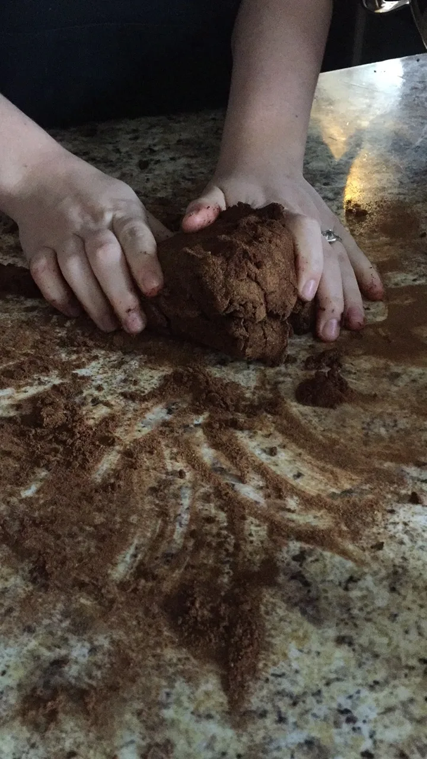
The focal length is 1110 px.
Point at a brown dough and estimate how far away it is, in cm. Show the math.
Location: (230, 284)
Endpoints: (191, 338), (281, 209)
Size in pixels = √((281 − 191)² + (338 − 209)²) = 157 px
Real size ≈ 10.5 cm
Depth = focal length × real size ÷ size in pixels = 1110 × 10.5 ÷ 157 = 74.2 cm
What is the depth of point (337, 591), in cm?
61.1
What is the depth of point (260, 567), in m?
0.62
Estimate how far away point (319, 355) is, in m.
0.75
